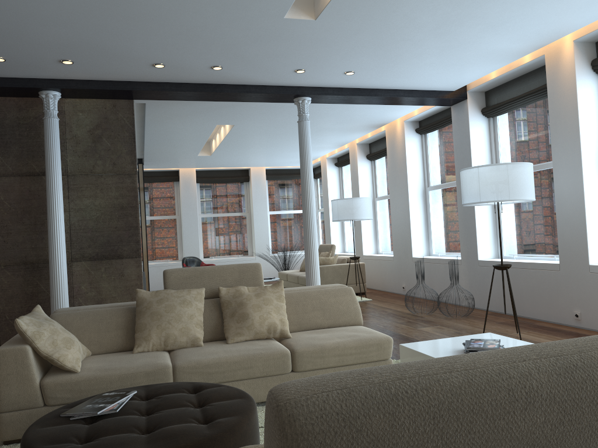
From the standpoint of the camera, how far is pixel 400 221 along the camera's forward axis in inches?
358

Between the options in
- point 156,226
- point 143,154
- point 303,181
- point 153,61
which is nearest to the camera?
point 153,61

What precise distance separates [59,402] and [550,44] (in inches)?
227

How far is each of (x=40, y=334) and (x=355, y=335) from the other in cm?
211

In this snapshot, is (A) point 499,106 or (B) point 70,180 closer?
(B) point 70,180

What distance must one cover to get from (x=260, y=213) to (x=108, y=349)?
32.8ft

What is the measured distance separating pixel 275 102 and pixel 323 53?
75.9 inches

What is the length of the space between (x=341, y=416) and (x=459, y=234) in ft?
23.4

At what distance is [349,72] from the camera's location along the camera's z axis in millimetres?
5950

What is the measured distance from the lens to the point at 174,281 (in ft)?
13.2

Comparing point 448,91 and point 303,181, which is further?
point 448,91

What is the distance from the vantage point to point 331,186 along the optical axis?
494 inches

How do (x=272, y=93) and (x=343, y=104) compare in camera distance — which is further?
(x=343, y=104)

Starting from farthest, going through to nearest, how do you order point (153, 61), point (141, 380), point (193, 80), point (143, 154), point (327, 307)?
point (143, 154)
point (193, 80)
point (153, 61)
point (327, 307)
point (141, 380)

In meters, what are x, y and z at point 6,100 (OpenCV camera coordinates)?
(-3.30, -1.40, 5.84)

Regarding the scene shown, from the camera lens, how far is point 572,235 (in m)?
5.50

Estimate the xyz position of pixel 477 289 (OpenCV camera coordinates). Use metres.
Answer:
(2.45, 0.89, 7.09)

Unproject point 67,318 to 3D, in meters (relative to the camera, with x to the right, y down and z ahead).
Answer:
(-1.66, 0.68, 3.71)

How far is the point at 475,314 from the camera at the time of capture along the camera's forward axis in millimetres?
6719

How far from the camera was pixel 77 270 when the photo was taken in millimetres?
5986

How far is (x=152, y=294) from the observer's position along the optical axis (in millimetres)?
3842

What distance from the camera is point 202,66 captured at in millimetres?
5490

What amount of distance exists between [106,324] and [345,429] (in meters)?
3.43
